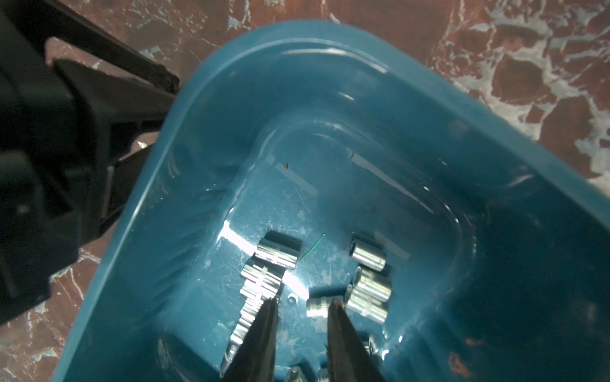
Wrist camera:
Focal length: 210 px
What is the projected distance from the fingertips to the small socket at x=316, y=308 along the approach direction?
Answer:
27 mm.
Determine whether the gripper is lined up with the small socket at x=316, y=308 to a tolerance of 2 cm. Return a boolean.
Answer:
false
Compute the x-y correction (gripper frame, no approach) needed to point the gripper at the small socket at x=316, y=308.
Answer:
9 mm to the right / 35 mm down.
